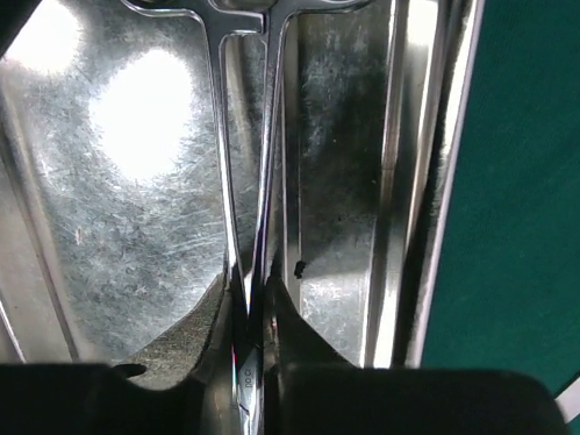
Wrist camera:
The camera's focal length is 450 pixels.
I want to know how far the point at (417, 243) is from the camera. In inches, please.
5 inches.

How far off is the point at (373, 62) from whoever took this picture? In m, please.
It's 0.12 metres away.

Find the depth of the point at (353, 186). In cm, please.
Around 13 centimetres.

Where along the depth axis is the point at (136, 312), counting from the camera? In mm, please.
165 millimetres from the camera.

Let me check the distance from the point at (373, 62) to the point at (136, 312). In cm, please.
Roughly 12 centimetres.

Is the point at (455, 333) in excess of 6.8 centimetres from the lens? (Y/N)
Y

